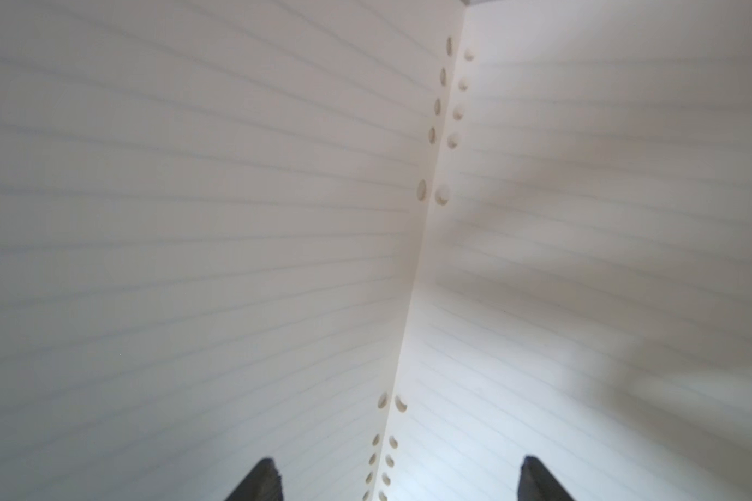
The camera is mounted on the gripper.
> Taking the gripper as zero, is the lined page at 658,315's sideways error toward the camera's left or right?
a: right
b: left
a
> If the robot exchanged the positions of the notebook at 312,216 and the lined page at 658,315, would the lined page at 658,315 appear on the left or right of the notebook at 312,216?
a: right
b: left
b
